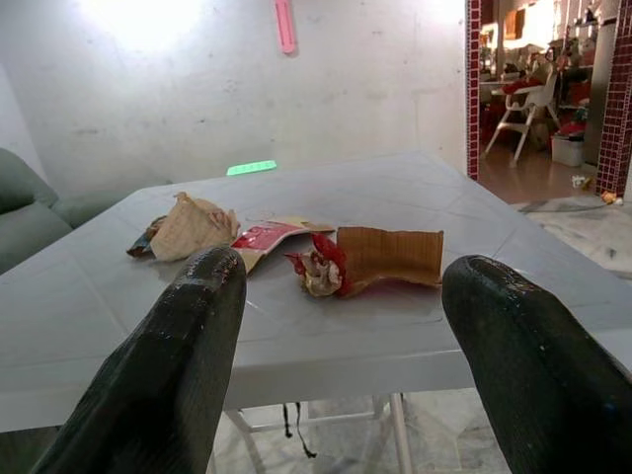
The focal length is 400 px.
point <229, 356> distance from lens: 88mm
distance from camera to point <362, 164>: 926mm
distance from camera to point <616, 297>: 324mm
